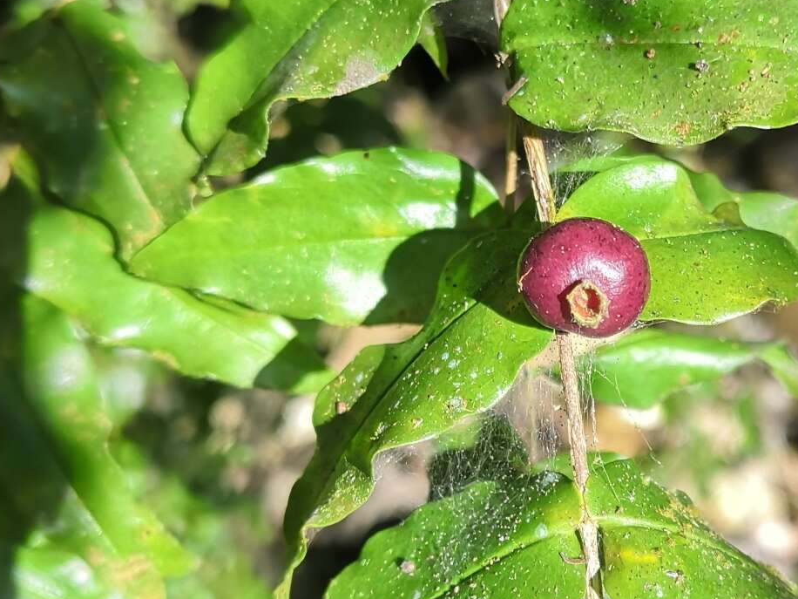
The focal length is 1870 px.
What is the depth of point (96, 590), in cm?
24.8
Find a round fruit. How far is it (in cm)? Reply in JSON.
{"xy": [584, 278], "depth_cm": 18.8}
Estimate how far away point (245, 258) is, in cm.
21.5
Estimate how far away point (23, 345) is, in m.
0.244
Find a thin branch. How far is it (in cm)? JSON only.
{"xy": [570, 357], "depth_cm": 20.0}
